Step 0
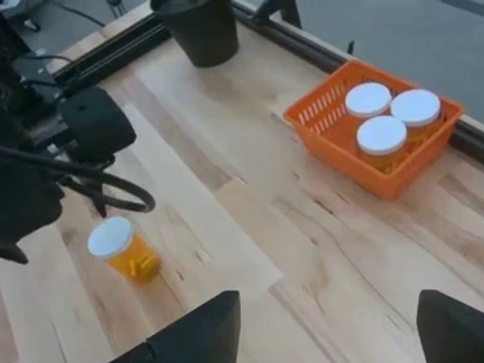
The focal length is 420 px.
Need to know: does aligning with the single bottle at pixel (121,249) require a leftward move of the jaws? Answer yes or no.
yes

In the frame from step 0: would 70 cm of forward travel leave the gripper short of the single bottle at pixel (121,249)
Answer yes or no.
no

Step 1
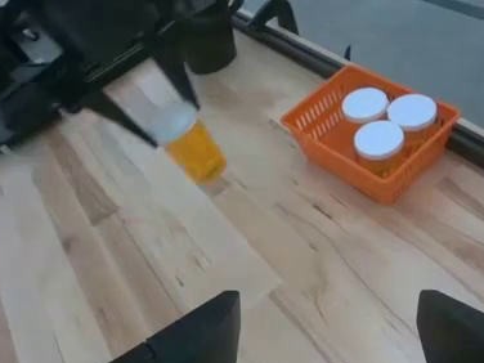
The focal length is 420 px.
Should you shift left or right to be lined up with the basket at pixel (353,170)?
Right, that's it.

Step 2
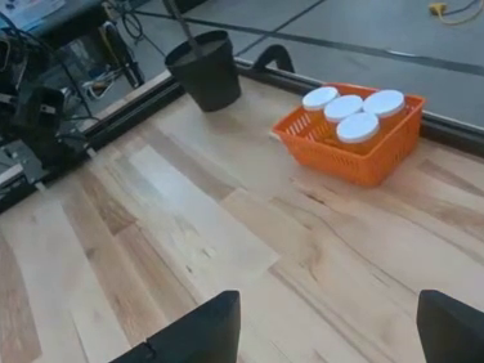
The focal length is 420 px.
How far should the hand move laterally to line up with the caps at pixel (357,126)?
6.0 cm right, more or less.

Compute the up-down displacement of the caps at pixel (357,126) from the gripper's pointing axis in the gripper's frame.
Looks like 0.7 cm up.

